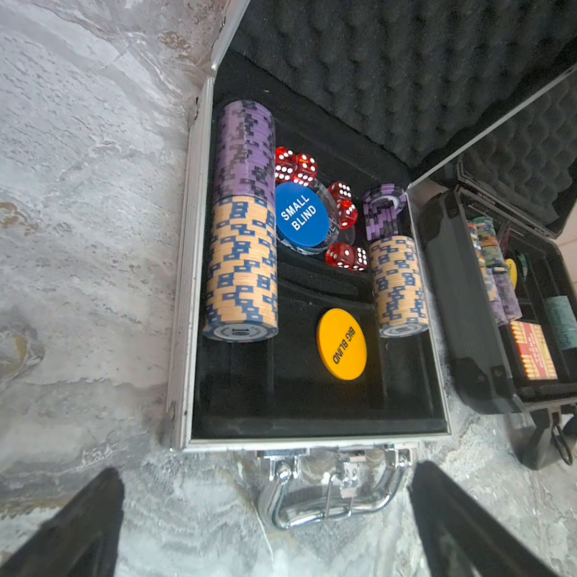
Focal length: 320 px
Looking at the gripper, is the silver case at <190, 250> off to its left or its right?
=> left
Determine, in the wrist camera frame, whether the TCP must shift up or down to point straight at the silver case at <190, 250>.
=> up
